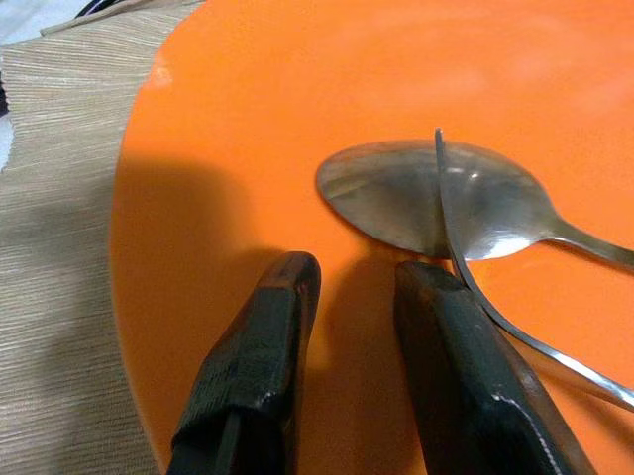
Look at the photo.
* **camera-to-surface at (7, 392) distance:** 0.099 m
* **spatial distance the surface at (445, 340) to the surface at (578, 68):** 0.151 m
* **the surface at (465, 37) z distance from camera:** 0.172 m
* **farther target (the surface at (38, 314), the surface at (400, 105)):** the surface at (400, 105)
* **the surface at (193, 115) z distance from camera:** 0.146 m
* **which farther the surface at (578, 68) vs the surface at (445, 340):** the surface at (578, 68)
